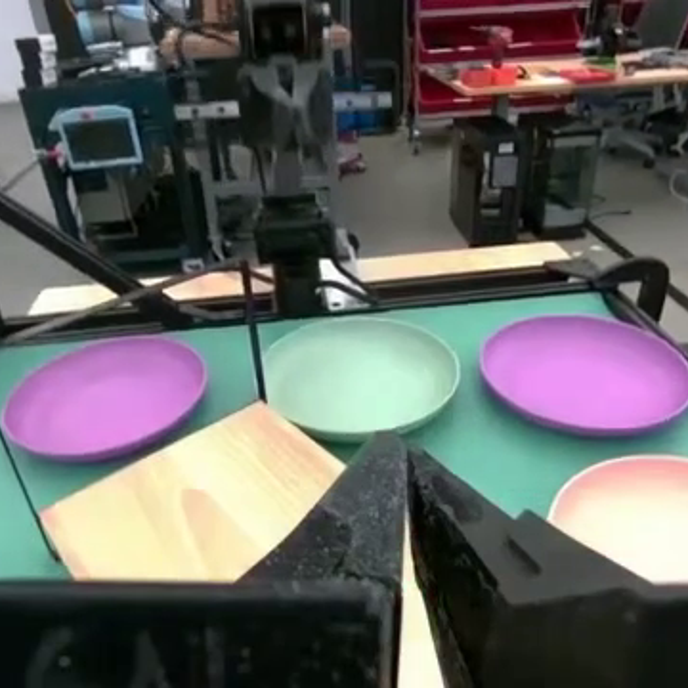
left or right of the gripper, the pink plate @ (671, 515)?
right
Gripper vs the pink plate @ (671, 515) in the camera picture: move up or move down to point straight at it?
down
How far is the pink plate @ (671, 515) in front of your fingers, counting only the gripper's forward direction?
27.9 cm
